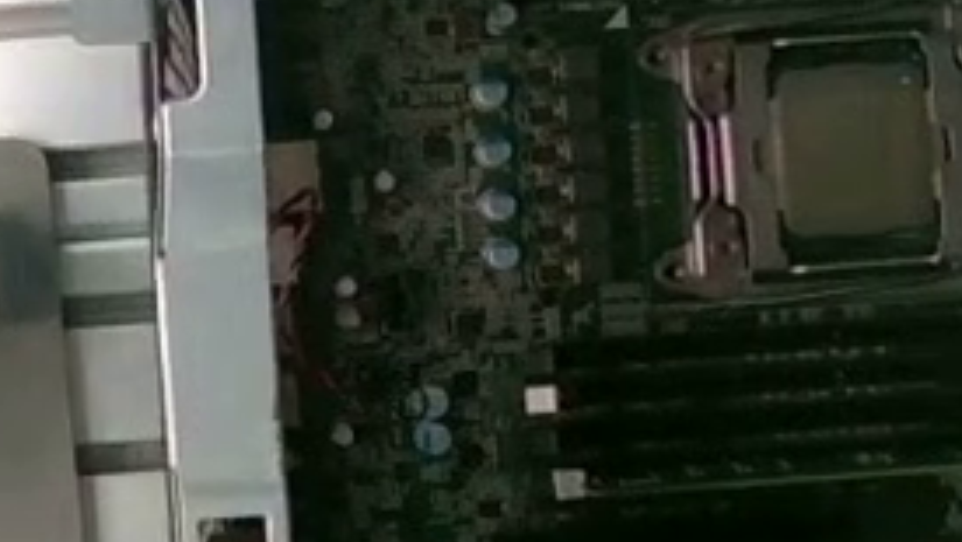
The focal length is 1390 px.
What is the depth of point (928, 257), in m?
0.355
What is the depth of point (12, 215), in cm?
36.9
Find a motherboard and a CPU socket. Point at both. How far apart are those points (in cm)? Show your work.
Motherboard: at (827, 232), depth ≈ 35.4 cm
CPU socket: at (841, 127), depth ≈ 35.4 cm
Offset across the image ≈ 2.7 cm
Depth offset = 35.4 − 35.4 = 0.0 cm
Distance = √(offset across the image² + depth offset²) = √(2.7² + 0.0²) = 2.7 cm
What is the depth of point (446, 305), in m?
0.357
